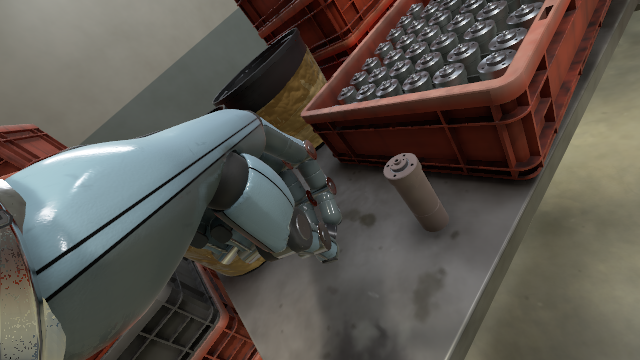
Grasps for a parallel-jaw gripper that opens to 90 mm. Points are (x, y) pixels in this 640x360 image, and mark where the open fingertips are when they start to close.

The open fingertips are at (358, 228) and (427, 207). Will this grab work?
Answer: No

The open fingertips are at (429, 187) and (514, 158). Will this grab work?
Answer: No

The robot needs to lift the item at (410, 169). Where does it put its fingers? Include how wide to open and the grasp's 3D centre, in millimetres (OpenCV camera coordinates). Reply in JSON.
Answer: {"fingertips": [[385, 195], [436, 166]], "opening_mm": 54, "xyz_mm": [87, 2, 257]}

